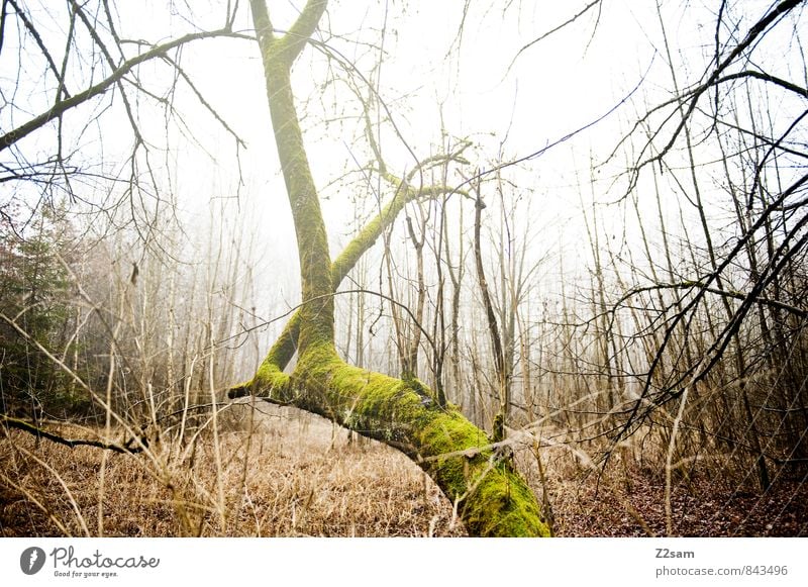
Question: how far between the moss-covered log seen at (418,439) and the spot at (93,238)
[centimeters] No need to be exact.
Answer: 202

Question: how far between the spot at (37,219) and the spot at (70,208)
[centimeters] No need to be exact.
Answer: 15

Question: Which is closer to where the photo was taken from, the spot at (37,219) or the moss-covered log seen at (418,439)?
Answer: moss-covered log seen at (418,439)

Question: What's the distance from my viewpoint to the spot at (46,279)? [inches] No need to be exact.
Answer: 76

